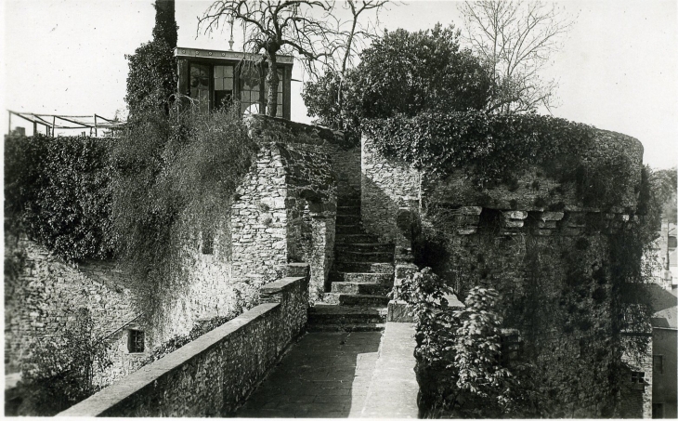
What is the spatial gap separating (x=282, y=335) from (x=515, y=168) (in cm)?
800

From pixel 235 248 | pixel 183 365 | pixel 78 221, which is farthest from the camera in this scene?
pixel 78 221

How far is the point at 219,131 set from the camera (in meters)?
13.6

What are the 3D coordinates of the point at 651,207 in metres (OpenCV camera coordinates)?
(9.21, -0.08, 17.81)

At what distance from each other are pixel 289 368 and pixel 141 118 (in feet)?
28.1

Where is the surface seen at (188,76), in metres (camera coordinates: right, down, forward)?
(-5.03, -4.46, 20.17)

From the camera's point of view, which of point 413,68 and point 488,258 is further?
point 413,68

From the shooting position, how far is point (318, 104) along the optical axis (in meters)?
21.5

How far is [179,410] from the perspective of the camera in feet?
19.0

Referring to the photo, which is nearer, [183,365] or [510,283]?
[183,365]

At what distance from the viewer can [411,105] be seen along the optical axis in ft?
65.6

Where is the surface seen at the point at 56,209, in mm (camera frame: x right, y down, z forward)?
(-7615, -25, 16281)

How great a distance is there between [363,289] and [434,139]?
4480mm

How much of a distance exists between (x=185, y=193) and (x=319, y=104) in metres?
8.51

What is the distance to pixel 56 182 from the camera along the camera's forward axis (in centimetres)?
1625

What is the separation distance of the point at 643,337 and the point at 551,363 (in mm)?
3998

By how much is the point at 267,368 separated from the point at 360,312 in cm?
322

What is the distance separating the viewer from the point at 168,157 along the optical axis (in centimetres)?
1452

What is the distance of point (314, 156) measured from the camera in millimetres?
14242

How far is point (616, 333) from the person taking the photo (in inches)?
658

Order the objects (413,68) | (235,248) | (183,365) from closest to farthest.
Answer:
(183,365), (235,248), (413,68)

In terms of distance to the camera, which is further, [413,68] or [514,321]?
[413,68]

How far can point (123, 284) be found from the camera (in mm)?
16469
